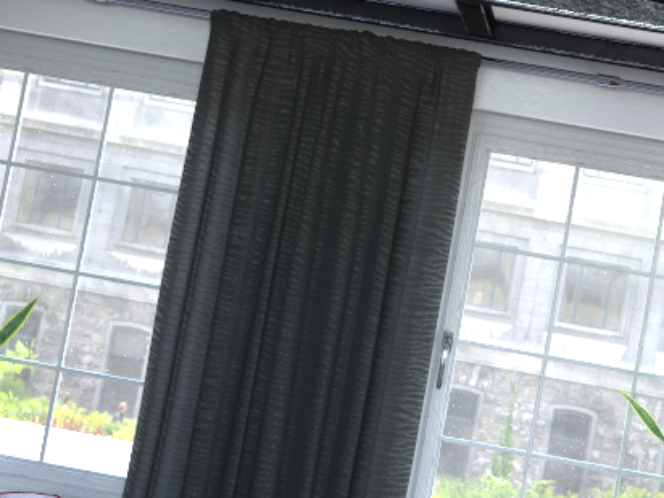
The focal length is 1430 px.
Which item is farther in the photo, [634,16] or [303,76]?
[303,76]

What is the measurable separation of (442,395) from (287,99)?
116cm

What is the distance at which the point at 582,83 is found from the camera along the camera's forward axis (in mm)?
4822

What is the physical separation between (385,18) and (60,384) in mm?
1742

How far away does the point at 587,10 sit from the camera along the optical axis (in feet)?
12.8

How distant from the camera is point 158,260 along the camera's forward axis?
17.1ft

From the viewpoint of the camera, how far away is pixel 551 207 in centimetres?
498

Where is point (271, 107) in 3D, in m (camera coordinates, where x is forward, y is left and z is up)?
(4.89, 0.20, 0.48)

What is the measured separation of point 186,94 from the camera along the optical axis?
5152 mm

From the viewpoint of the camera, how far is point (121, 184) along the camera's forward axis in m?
5.20

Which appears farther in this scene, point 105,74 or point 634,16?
point 105,74

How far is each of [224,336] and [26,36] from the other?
134 centimetres

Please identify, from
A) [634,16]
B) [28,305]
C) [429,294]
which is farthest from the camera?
[28,305]

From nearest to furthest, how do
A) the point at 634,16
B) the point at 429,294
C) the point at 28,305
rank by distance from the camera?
the point at 634,16
the point at 429,294
the point at 28,305

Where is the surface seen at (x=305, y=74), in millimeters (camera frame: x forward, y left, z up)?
(4850, 90, 590)

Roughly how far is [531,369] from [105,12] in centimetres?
195

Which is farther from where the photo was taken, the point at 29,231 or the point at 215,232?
the point at 29,231

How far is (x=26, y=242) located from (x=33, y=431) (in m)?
0.67

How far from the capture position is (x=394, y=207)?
4.79 m

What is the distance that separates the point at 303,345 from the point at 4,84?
1475mm

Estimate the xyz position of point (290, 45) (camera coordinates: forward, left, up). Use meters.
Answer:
(4.88, 0.14, 0.69)

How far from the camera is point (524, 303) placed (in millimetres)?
5002

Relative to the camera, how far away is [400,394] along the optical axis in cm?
481
